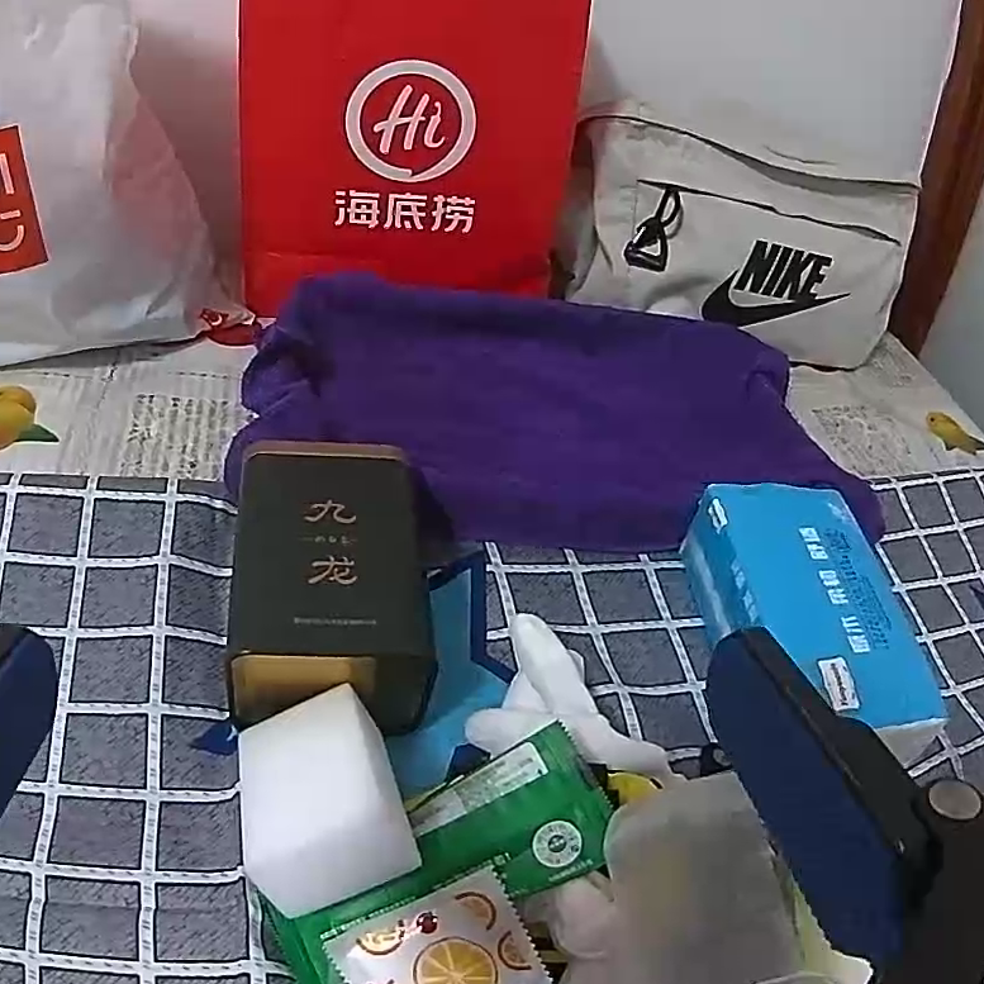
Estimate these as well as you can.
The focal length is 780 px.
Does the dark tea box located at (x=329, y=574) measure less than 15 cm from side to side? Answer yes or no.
Yes.

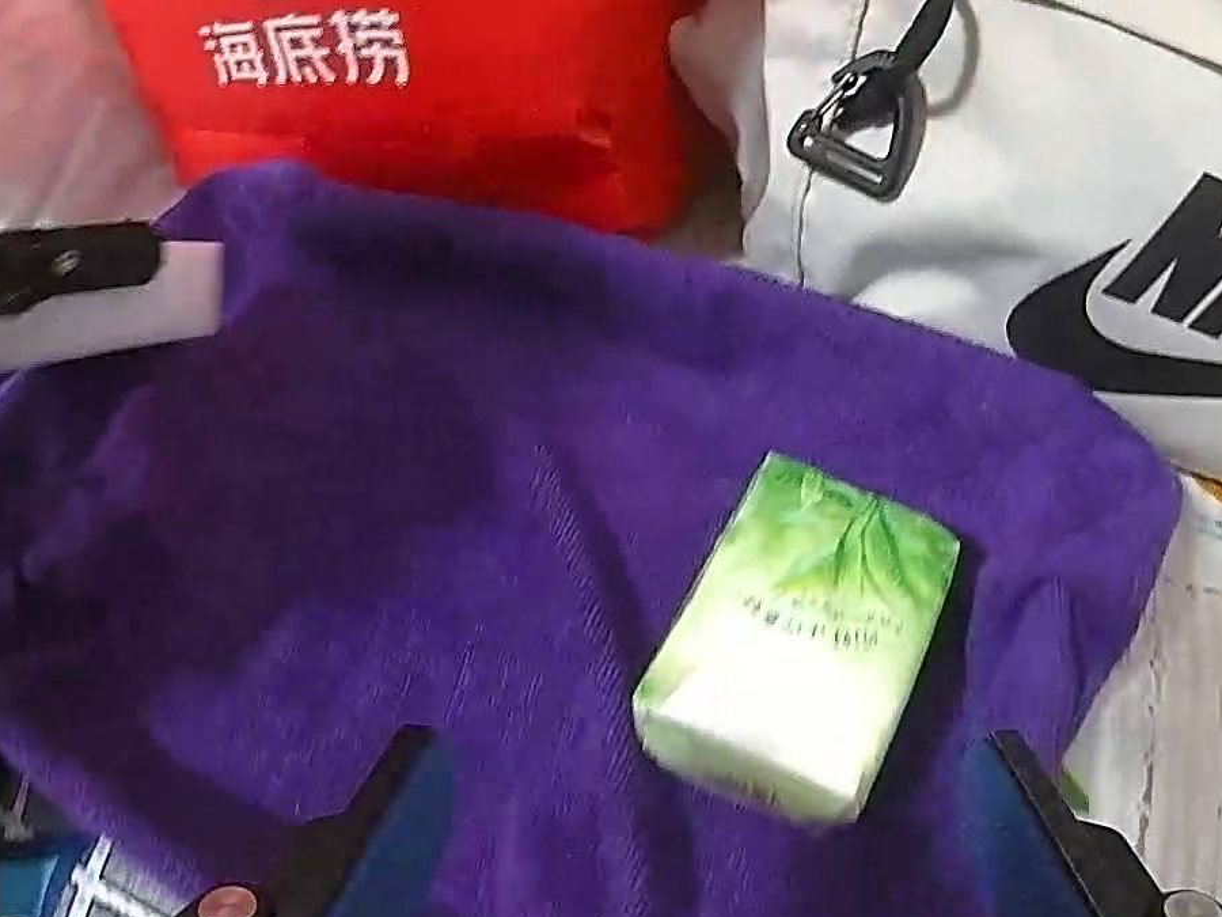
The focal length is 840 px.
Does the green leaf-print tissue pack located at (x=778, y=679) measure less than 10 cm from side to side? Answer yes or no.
Yes.

